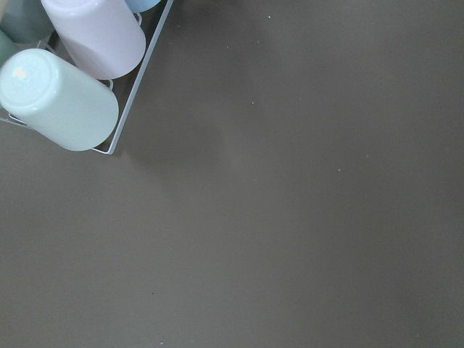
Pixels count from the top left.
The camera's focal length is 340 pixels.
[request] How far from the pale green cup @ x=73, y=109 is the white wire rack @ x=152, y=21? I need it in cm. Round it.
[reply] 20 centimeters.
